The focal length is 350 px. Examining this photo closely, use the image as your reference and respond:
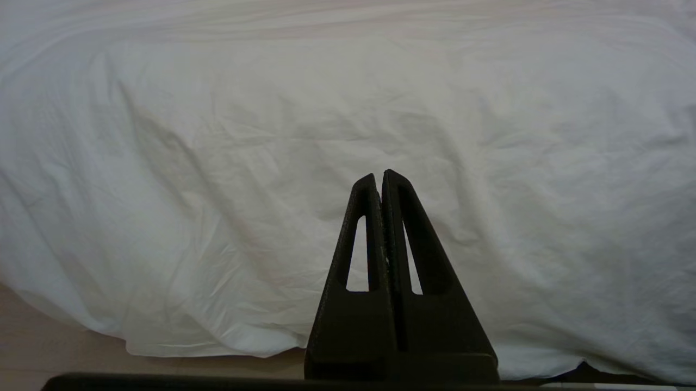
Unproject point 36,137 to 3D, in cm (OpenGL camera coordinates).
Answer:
(-42.0, 8.3, -47.3)

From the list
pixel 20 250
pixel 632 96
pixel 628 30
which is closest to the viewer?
pixel 632 96

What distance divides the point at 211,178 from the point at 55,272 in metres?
0.332

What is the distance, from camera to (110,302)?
20.00 inches

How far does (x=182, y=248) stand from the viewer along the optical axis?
0.468 metres

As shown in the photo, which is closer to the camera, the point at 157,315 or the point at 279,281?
the point at 279,281

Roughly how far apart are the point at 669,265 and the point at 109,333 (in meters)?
0.839

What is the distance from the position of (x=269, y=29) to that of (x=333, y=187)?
0.282m

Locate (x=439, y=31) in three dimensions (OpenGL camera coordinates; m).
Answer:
(0.124, 0.232, -0.488)

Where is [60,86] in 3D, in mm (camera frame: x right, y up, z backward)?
(-391, 153, -476)

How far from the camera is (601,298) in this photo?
0.430 m

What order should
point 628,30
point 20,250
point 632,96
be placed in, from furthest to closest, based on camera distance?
1. point 20,250
2. point 628,30
3. point 632,96

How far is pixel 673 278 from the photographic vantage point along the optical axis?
435mm

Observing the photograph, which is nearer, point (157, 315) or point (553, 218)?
point (553, 218)

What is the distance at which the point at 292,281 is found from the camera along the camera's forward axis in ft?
1.449

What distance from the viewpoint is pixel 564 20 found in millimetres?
485

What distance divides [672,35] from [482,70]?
266mm

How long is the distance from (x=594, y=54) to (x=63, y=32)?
2.486 ft

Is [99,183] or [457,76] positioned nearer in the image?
[457,76]

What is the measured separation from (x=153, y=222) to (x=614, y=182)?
1.833 feet

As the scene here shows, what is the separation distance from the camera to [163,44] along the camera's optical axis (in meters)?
0.484

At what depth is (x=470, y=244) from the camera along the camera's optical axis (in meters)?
0.421

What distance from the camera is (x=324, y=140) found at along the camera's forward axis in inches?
16.43
